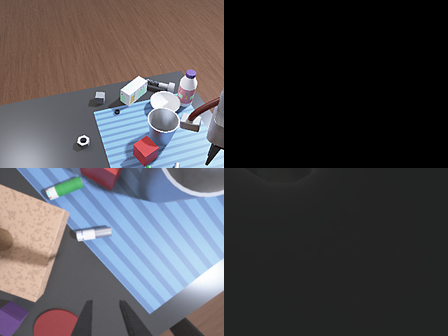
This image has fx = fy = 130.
From the camera, how far is the box seen at (6,213)?
Options: 609 mm | 146 mm | 299 mm
Answer: 146 mm
Who's farther from the camera here, the cup seen at (195,168) or the coaster seen at (54,330)?
Options: the cup | the coaster
Answer: the coaster
What's the spatial distance between the box seen at (6,213) and the battery seen at (94,233)?
Options: 224 mm | 115 mm | 31 mm | 59 mm
Answer: 115 mm
